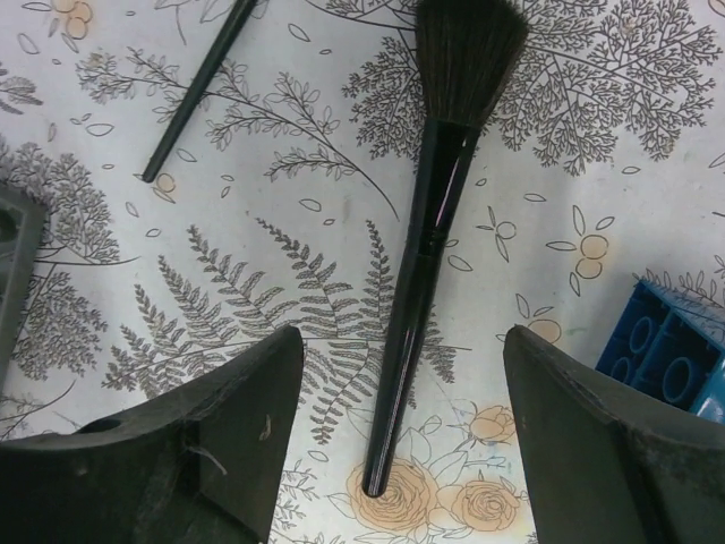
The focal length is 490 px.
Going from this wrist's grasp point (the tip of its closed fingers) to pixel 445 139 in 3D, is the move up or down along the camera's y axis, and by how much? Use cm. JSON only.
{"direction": "up", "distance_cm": 6.3}

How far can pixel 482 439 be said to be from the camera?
0.643 feet

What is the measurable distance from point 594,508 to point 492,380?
0.112 m

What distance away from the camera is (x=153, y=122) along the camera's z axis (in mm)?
192

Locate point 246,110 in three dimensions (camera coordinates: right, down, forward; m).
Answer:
(-0.042, -0.059, 0.183)

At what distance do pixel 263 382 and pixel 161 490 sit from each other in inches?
1.76

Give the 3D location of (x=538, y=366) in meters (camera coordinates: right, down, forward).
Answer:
(0.041, 0.022, 0.109)

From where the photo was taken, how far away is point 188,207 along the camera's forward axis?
19.8cm

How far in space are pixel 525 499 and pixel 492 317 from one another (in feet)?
0.270

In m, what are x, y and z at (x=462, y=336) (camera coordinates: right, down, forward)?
(0.039, 0.025, 0.187)

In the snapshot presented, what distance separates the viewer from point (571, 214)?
16.7 centimetres

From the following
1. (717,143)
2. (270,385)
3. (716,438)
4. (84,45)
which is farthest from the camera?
(84,45)

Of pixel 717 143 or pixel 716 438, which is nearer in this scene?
pixel 716 438

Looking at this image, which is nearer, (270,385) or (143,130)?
(270,385)

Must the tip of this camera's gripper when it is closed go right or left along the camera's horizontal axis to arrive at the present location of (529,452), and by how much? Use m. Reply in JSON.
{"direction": "right", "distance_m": 0.029}

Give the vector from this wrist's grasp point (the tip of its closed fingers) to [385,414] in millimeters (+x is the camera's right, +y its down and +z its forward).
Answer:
(-3, 36, 43)

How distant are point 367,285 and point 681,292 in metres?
0.114

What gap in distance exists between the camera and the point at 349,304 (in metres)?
0.194

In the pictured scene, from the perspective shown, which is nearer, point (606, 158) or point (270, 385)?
point (270, 385)

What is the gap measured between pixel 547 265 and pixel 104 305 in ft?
0.601

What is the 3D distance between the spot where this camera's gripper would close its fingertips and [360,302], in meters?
0.046

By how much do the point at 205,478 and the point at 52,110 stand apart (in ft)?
0.586

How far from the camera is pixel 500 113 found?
164 mm

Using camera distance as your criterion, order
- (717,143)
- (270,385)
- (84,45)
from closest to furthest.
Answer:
(270,385), (717,143), (84,45)

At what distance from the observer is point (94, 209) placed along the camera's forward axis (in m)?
0.207

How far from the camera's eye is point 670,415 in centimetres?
7.6

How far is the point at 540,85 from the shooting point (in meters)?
0.159
